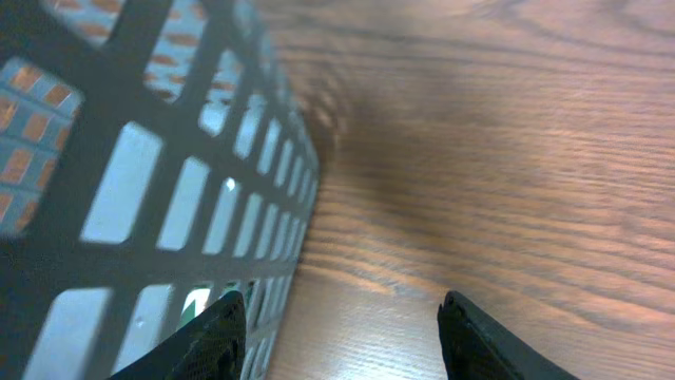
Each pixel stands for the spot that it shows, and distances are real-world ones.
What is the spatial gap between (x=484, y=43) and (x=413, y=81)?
67 millimetres

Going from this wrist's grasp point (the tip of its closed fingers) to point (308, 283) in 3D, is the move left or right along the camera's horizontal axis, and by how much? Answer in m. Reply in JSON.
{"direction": "left", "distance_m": 0.024}

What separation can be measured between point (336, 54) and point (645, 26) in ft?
0.813

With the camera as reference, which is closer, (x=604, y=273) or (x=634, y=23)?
(x=604, y=273)

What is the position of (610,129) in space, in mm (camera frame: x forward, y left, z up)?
(253, -201, 46)

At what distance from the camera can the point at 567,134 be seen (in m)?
0.258

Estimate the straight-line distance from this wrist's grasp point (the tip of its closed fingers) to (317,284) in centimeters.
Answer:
18.1

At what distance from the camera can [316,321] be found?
26.4 centimetres

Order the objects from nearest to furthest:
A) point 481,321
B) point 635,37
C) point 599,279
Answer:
1. point 481,321
2. point 599,279
3. point 635,37

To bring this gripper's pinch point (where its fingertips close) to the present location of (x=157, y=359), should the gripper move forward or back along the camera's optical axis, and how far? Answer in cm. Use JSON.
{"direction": "back", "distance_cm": 3.3}

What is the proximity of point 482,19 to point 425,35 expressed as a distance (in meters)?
0.050

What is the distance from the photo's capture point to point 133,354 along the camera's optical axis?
9.8cm

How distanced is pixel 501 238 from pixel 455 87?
0.421 ft

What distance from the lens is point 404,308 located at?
0.253 meters

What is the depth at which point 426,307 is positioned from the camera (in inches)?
9.85

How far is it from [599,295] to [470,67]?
196 millimetres

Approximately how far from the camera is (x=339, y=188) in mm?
286

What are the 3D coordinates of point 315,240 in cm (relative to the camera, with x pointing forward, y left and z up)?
(27.9, 2.0, -4.0)

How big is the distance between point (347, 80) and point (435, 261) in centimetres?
17.3

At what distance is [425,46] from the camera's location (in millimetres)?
301

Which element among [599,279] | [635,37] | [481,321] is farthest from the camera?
[635,37]

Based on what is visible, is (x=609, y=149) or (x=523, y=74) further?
(x=523, y=74)

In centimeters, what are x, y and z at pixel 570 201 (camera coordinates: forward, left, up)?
(24.7, -16.7, -0.8)

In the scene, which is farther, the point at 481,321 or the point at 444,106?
the point at 444,106

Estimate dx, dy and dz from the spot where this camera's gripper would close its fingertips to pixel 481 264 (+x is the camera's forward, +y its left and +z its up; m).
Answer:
(0.154, -0.104, -0.020)

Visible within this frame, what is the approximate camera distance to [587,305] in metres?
0.229

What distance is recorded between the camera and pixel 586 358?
0.223 metres
